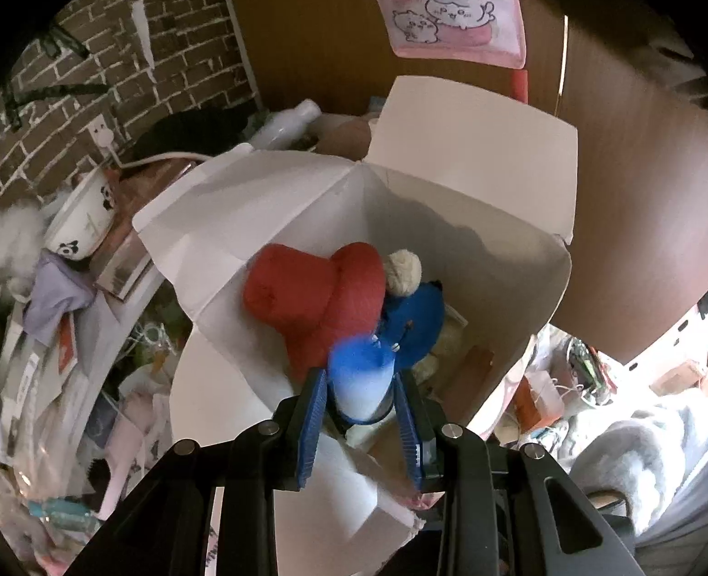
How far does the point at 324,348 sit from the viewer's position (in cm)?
14.0

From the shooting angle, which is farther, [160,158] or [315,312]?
[160,158]

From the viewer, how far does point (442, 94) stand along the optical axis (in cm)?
13.9

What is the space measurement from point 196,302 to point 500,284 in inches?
7.85

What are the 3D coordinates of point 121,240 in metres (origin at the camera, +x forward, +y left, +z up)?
(0.203, 0.227, 0.052)

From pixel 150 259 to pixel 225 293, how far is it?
174mm

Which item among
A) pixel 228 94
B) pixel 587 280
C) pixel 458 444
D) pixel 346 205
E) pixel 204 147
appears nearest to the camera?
pixel 458 444

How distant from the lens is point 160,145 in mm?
262

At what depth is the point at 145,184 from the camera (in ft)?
0.788

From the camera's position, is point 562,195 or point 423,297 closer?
point 562,195

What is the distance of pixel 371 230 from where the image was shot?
22.0 cm

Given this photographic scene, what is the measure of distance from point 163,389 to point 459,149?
1.150ft

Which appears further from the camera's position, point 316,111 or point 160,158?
point 316,111

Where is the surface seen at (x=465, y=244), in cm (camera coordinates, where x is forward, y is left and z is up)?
(18.1, -7.6, 3.1)

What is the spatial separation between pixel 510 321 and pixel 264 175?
0.716 feet

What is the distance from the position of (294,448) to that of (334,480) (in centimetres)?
3.1

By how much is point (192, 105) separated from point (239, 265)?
565 mm

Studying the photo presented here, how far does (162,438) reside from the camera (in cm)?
22.2

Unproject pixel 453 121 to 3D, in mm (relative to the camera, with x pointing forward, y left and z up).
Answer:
(141, -60, 102)

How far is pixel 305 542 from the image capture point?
7.0cm

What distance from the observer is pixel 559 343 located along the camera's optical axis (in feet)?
2.396

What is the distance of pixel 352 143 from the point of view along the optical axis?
300 mm

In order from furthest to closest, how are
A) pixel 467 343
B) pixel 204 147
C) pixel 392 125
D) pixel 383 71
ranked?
pixel 383 71, pixel 204 147, pixel 467 343, pixel 392 125
